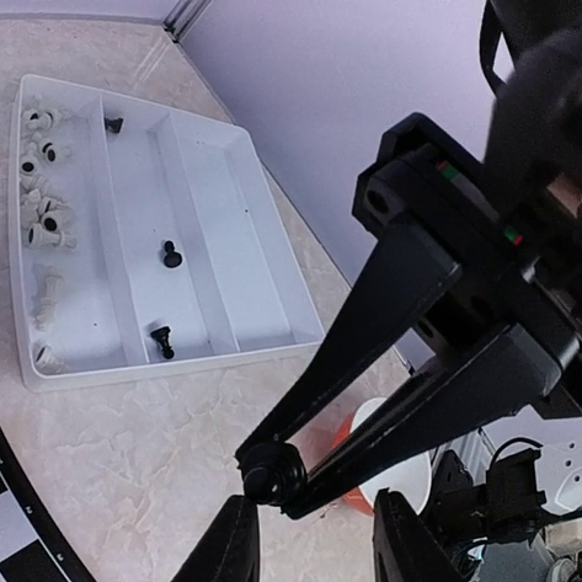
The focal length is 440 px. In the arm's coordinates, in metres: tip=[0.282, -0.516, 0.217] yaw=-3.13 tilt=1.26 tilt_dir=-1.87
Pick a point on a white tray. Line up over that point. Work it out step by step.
White tray: pixel (179, 179)
Spot straight below the gripper: (84, 539)
Offset right in the picture ≈ -0.004 m
Offset up in the picture ≈ 0.309 m
Picture right, in the arm's axes = (cos(yaw), sin(yaw)) = (cos(-3.13), sin(-3.13)) = (-1.000, -0.012)
Picture up, in the arm's axes = (-sin(yaw), cos(yaw)) = (0.012, -1.000)
Move = offset right × picture right + offset up × picture up = -0.004 × (-1.000, -0.012) + 0.309 × (0.012, -1.000) = (0.008, -0.309) m
New position = tip + move = (0.282, -0.516) + (0.008, -0.309) = (0.290, -0.825) m
Distance to move = √(0.008² + (-0.309)²) = 0.309 m
Lined up before moving (within 0.02 m)? 0.309 ≥ 0.02, so no
